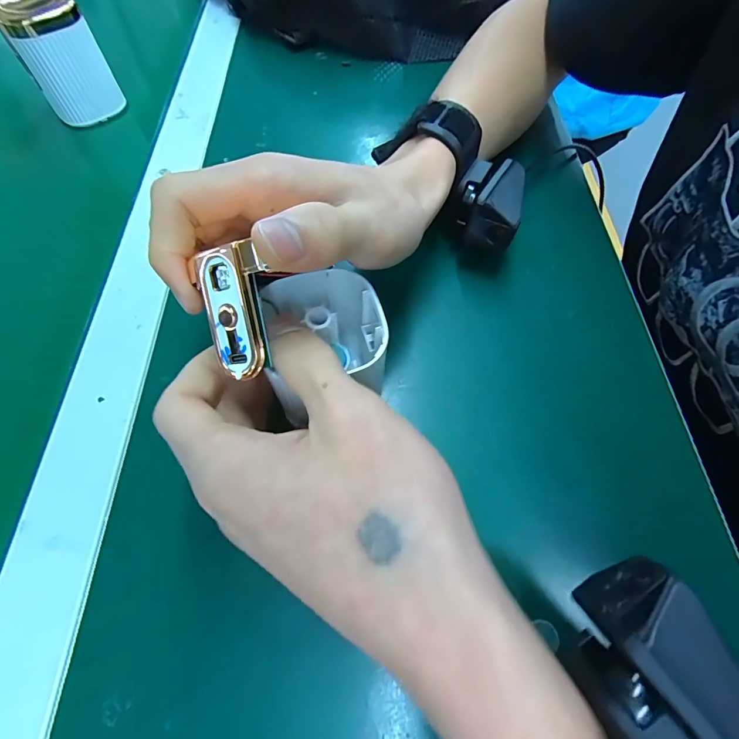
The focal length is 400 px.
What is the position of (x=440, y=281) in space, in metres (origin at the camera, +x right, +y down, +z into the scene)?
(0.047, -0.058, 0.262)

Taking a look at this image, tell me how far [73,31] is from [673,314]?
1.471 feet

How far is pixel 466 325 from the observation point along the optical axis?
0.834ft

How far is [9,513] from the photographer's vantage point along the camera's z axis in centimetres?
52.8

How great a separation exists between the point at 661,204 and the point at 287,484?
0.28 metres

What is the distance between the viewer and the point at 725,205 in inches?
7.38

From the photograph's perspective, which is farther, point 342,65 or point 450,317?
point 342,65

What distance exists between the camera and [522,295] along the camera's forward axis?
258mm

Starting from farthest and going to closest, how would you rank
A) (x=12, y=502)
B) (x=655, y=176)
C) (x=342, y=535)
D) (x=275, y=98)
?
(x=12, y=502) > (x=275, y=98) > (x=655, y=176) > (x=342, y=535)

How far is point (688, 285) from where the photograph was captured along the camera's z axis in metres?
0.22

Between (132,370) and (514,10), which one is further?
(514,10)

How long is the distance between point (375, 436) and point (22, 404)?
650 mm

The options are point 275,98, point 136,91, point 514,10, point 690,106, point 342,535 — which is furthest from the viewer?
point 136,91

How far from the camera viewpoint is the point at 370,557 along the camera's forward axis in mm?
103

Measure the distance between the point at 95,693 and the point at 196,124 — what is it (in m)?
0.37

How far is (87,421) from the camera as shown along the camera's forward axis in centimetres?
21.1

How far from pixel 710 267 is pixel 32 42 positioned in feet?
1.49

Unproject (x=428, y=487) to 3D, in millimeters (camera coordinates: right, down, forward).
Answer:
(17, 33, 111)

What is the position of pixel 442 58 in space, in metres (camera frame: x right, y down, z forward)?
(0.069, -0.295, 0.375)

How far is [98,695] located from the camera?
0.16 metres

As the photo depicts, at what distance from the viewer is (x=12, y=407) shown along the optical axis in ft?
1.78

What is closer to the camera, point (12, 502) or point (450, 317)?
point (450, 317)

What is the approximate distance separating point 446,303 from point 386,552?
0.612 feet
